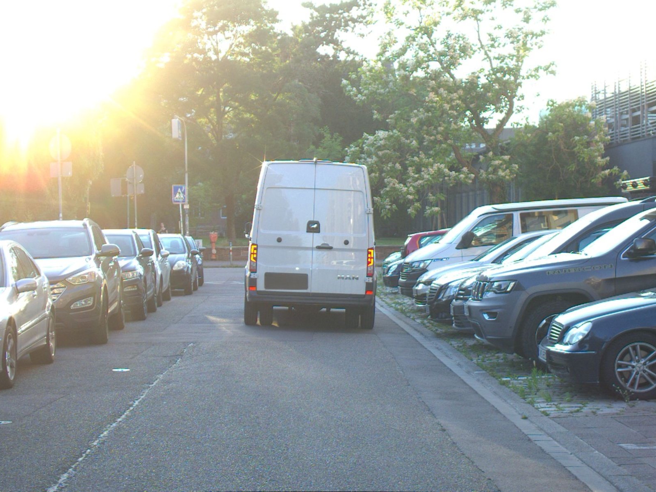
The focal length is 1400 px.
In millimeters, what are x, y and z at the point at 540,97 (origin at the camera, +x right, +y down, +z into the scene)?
(9586, -6652, 63492)

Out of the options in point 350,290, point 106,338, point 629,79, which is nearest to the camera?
point 106,338

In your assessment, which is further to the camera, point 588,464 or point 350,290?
point 350,290

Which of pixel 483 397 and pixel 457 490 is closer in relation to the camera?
pixel 457 490

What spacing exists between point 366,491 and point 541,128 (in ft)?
176

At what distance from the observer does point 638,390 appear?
41.0 ft

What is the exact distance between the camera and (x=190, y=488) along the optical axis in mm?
8093

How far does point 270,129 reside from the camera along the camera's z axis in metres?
77.7

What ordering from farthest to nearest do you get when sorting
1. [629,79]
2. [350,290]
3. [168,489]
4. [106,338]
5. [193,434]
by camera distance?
[629,79] > [350,290] > [106,338] > [193,434] > [168,489]

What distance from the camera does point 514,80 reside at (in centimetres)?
5794

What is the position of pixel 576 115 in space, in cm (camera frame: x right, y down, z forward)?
(1072, -559, 6063)

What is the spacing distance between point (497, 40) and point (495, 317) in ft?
152

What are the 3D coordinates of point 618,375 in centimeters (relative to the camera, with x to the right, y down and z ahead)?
(259, 114, 1255)

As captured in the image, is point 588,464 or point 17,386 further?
point 17,386

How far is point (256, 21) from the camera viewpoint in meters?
78.5

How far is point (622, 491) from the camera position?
8550 millimetres

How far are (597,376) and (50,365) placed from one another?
6.53 metres

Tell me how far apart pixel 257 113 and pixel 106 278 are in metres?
60.6

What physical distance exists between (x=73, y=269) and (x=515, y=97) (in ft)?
138

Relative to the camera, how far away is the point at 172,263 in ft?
94.0

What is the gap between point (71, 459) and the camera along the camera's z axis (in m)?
9.12

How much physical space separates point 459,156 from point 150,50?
76.0 ft

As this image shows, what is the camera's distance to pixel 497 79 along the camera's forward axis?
59.5 m
